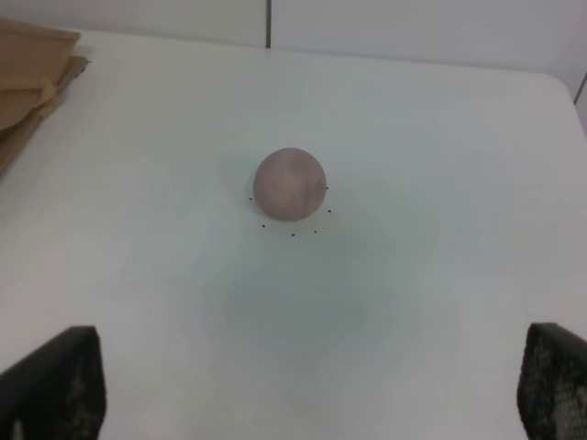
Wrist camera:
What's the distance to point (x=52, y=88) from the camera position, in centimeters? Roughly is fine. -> 60 cm
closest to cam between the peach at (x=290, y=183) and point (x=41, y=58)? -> the peach at (x=290, y=183)
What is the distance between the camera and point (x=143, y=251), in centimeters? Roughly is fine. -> 48 cm
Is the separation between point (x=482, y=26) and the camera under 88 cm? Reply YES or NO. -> YES
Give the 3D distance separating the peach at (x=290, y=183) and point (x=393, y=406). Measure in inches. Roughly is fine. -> 8 in
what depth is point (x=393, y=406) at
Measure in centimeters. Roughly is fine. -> 40 cm
